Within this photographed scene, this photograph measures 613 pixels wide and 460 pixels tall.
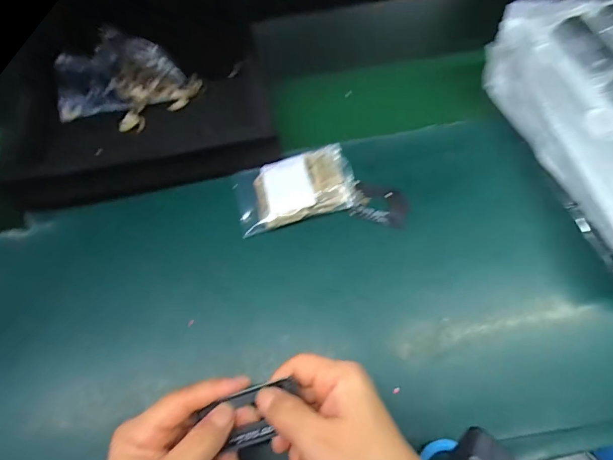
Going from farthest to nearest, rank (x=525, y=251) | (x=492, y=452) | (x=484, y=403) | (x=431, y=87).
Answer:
(x=431, y=87) → (x=525, y=251) → (x=484, y=403) → (x=492, y=452)

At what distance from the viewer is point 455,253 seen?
1.313 ft

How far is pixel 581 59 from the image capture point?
0.367 m

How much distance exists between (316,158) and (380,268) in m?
0.145

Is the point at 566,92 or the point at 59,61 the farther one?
the point at 59,61

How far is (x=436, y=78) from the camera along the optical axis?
64.9 centimetres

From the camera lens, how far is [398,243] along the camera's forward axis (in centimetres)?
39.4

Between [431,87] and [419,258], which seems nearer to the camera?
[419,258]

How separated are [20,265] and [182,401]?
30.8cm

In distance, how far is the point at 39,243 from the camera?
1.394 ft

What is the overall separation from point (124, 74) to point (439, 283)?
0.452 m

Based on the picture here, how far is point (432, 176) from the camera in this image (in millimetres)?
413

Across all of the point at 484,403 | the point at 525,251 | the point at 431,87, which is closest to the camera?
the point at 484,403

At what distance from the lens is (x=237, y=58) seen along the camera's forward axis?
49.6 centimetres

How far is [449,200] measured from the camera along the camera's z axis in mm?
409

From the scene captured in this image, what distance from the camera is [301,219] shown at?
1.276 feet

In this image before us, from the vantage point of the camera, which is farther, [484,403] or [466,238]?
[466,238]

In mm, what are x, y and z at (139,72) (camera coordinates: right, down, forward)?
(-212, -200, 447)

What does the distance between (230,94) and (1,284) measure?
355mm

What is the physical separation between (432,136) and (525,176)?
116mm

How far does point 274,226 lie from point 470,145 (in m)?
0.253

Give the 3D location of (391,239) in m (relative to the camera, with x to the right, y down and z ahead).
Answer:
(0.095, 0.010, 0.394)

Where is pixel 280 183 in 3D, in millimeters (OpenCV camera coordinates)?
(-29, -51, 392)
